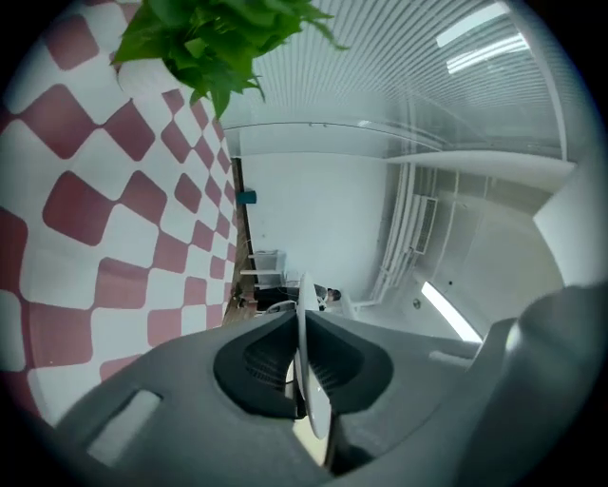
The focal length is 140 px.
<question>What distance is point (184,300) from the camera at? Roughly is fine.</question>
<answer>0.2m</answer>
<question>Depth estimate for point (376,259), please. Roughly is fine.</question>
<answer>2.9m</answer>
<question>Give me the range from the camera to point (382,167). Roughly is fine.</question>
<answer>2.2m</answer>
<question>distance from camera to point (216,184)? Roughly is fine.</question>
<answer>0.4m</answer>
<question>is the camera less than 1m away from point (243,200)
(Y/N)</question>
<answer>N</answer>
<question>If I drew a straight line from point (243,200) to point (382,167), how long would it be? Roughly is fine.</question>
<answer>2.4m</answer>
